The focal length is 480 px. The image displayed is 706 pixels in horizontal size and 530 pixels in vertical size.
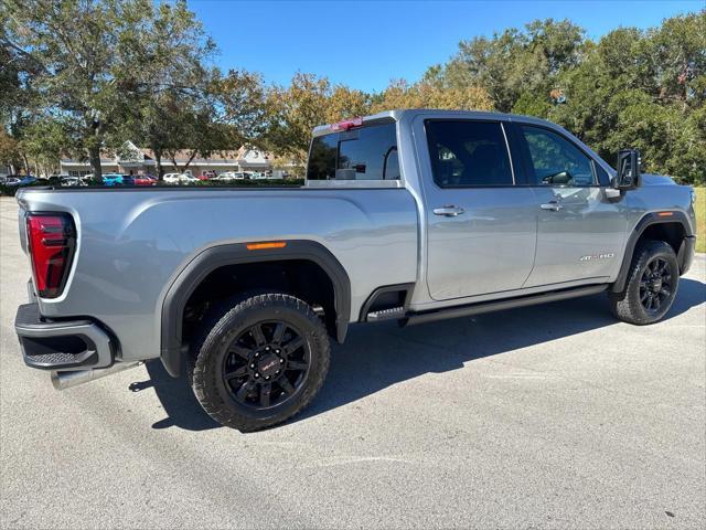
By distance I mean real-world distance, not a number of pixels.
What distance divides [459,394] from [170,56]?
2441 cm

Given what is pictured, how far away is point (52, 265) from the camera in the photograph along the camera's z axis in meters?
2.40

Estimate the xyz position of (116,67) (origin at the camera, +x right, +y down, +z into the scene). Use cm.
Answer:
(-1074, -894, 2189)

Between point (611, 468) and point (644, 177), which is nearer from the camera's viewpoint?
point (611, 468)

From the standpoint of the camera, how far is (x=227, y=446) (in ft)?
9.42

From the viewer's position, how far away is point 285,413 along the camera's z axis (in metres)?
3.07

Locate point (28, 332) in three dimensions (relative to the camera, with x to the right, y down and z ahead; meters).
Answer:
(-1.65, 0.34, 2.45)

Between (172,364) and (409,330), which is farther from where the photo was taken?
(409,330)

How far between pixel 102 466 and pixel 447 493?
187 centimetres

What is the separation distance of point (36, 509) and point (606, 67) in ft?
131

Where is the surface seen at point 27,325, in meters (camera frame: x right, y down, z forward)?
(-1.68, 0.31, 2.48)

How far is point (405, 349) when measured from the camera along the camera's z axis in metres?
4.44

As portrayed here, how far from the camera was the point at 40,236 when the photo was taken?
2365 mm

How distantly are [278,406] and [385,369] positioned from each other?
1.20 m

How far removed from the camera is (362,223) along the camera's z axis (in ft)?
10.3

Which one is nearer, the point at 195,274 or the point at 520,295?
the point at 195,274

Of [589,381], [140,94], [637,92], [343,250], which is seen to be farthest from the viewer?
[637,92]

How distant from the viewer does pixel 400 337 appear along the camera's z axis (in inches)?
187

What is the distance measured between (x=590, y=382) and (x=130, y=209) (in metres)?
3.42

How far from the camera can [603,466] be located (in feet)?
8.71

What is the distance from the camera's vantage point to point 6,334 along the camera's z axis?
488 centimetres

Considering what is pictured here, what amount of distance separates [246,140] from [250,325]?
28.1m

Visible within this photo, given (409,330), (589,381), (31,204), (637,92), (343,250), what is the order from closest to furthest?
(31,204) → (343,250) → (589,381) → (409,330) → (637,92)
